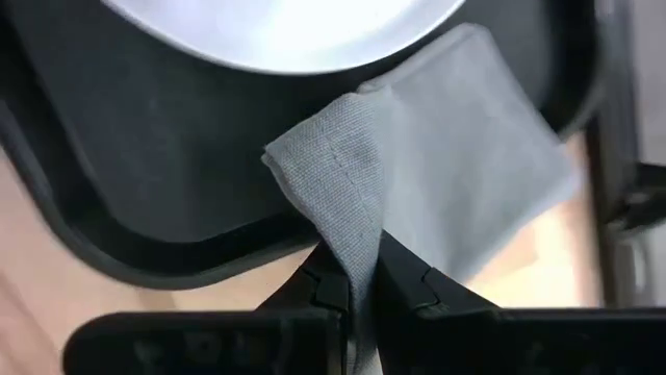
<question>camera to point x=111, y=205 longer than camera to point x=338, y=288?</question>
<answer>yes</answer>
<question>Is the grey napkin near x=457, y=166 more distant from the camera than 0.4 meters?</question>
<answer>no</answer>
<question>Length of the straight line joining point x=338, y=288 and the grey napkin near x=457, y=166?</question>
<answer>It's about 0.162 meters.</answer>
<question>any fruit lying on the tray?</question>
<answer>No, there's no fruit in view.</answer>
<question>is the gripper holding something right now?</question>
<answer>Yes, it is.</answer>
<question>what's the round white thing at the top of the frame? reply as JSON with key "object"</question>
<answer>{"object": "plate"}</answer>
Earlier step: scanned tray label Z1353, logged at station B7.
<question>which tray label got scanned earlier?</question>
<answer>The scanned tray label was Z1353.</answer>
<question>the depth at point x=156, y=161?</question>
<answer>Looks like 0.196 meters.</answer>
